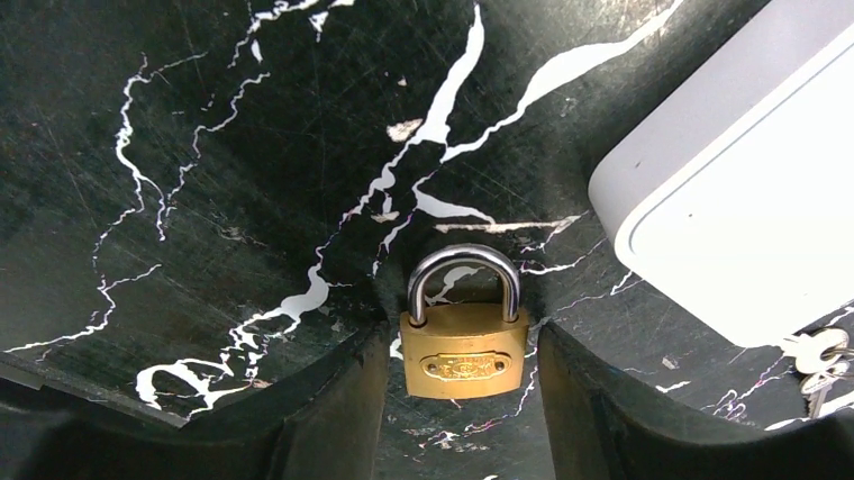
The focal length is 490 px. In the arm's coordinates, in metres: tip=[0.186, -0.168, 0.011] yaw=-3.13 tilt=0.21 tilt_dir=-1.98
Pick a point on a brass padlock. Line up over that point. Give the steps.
Brass padlock: at (464, 343)
Where the gripper would land: (460, 332)
Offset right in the picture ≈ 0.000 m
Offset up in the picture ≈ 0.005 m (measured parallel to the ground, though from here the point appears below the landing spot)
Picture right, in the arm's axes = (cos(yaw), sin(yaw)) = (cos(-3.13), sin(-3.13)) = (-1.000, -0.012)
Picture up, in the arm's axes = (-sin(yaw), cos(yaw)) = (0.012, -1.000)
Move = offset right · picture right + offset up · picture up = 0.000 · (-1.000, -0.012) + 0.005 · (0.012, -1.000) = (0.000, -0.005) m
Goal = tip + move = (0.186, -0.168) + (0.000, -0.005) = (0.186, -0.173) m
Length of the move = √(0.000² + (-0.005)²) = 0.005 m
Already lined up (within 0.02 m)? 0.005 < 0.02, so yes
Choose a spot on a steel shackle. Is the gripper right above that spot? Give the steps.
Steel shackle: at (478, 253)
Where the gripper would land: (460, 332)
Offset right in the picture ≈ 0.004 m
Offset up in the picture ≈ 0.032 m
Picture right, in the arm's axes = (cos(yaw), sin(yaw)) = (cos(-3.13), sin(-3.13)) = (-1.000, -0.012)
Picture up, in the arm's axes = (-sin(yaw), cos(yaw)) = (0.012, -1.000)
Move = offset right · picture right + offset up · picture up = 0.004 · (-1.000, -0.012) + 0.032 · (0.012, -1.000) = (-0.004, -0.032) m
Goal = tip + move = (0.186, -0.168) + (-0.004, -0.032) = (0.182, -0.200) m
Length of the move = √((-0.004)² + (-0.032)²) = 0.032 m
Lined up (within 0.02 m)? 0.032 ≥ 0.02, so no
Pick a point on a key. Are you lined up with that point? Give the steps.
Key: at (815, 387)
Where the gripper would land: (460, 332)
Offset right in the picture ≈ 0.137 m
Offset up in the picture ≈ -0.044 m
Picture right, in the arm's axes = (cos(yaw), sin(yaw)) = (cos(-3.13), sin(-3.13)) = (-1.000, -0.012)
Picture up, in the arm's axes = (-sin(yaw), cos(yaw)) = (0.012, -1.000)
Move = offset right · picture right + offset up · picture up = 0.137 · (-1.000, -0.012) + (-0.044) · (0.012, -1.000) = (-0.138, 0.042) m
Goal = tip + move = (0.186, -0.168) + (-0.138, 0.042) = (0.048, -0.126) m
Length of the move = √((-0.138)² + 0.042²) = 0.144 m
Lined up (within 0.02 m)? 0.144 ≥ 0.02, so no
